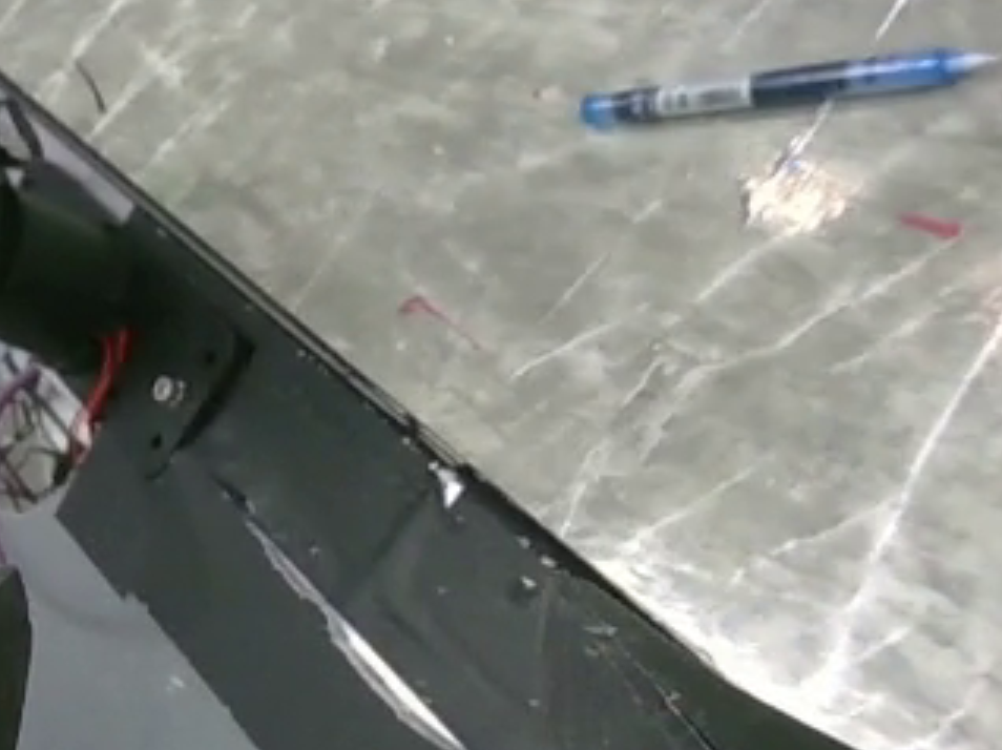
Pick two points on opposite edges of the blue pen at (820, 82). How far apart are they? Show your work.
Real size: about 12.0 cm
Edges: (581, 113), (993, 61)
Size in the image = sqrt((993 - 581)^2 + (113 - 61)^2) = 415 px
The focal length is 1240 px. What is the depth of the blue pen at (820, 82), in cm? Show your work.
Distance = focal length * real size / size in the image = 1240 * 12.0 / 415 = 35.9 cm
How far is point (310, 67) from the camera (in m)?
0.51
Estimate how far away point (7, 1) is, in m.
0.69
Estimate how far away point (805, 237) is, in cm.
34.9
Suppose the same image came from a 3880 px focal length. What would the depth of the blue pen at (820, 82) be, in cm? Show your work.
Distance = focal length * real size / size in the image = 3880 * 12.0 / 415 = 112.2 cm
